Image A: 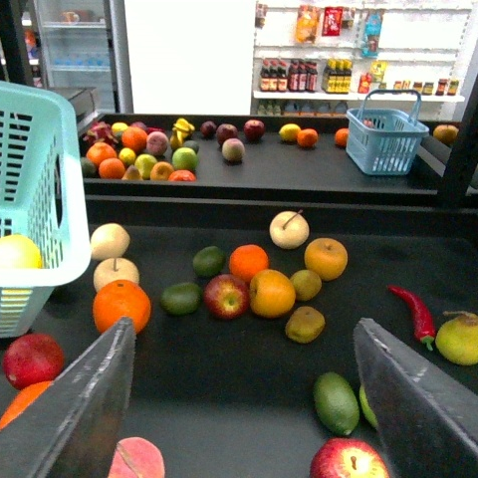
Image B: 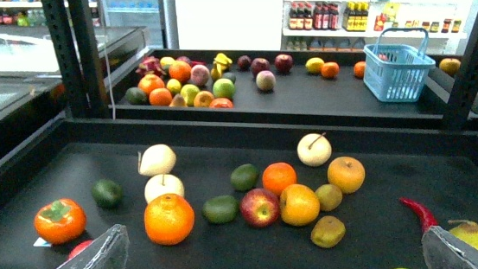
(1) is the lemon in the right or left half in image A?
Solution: Left.
